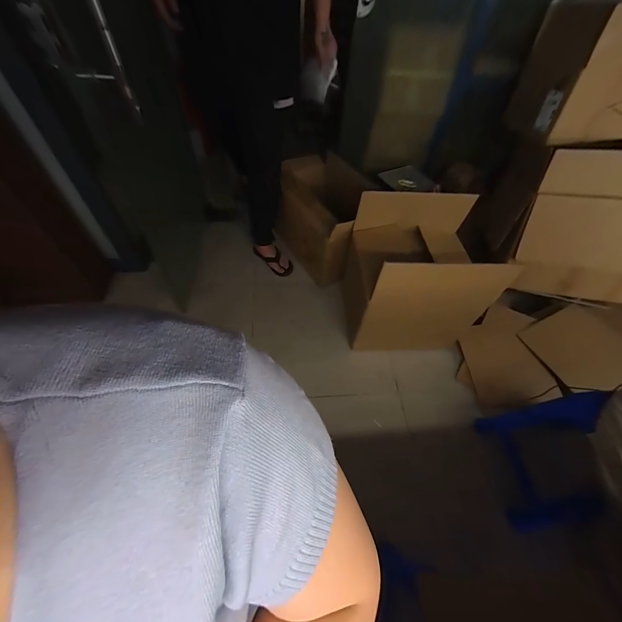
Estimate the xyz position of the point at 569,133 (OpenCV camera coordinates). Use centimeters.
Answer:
(106.6, -73.4, 118.9)

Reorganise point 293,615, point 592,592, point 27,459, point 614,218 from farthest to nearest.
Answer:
point 614,218 > point 592,592 > point 293,615 > point 27,459

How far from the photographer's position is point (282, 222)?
1396mm

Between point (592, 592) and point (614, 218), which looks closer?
point (592, 592)

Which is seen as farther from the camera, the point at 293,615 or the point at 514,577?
the point at 514,577

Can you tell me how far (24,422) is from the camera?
0.371 ft

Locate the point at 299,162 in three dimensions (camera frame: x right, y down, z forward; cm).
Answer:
(-6.0, -77.9, 150.9)

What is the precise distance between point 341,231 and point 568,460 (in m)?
1.005

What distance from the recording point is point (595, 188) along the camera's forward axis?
1038mm

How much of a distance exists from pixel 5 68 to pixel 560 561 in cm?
170.3

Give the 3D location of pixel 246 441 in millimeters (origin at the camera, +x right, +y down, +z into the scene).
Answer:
(-31, 63, 139)

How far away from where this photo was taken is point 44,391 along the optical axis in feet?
0.383

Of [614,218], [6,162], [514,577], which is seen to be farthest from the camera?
[614,218]

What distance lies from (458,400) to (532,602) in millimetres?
620

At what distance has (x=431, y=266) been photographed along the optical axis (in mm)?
867

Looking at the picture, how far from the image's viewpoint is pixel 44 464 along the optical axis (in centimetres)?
11.4

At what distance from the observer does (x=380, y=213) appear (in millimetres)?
1122

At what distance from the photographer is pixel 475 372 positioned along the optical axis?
1.219m

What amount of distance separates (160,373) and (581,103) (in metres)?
1.721

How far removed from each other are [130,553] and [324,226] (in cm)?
123.4

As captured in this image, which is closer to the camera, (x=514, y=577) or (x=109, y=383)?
(x=109, y=383)

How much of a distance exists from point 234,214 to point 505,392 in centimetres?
162.5

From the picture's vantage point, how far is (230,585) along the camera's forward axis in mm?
143
